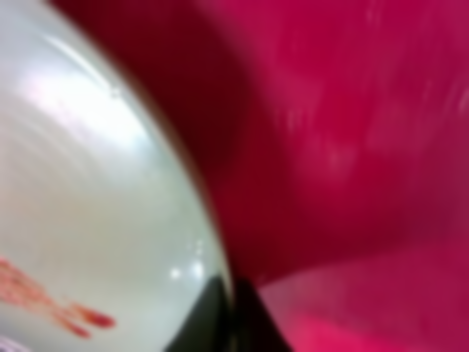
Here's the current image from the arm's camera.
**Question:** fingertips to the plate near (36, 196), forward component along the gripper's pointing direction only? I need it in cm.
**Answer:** 2.3 cm.

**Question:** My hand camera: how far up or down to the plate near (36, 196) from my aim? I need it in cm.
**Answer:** Nudge it 1.9 cm up.

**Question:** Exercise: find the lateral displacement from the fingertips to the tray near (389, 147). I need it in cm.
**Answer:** Approximately 3.8 cm to the right.

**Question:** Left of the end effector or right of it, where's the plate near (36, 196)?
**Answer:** Left for the plate near (36, 196).

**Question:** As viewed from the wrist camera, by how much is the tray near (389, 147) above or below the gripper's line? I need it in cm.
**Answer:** Should be 4.6 cm up.

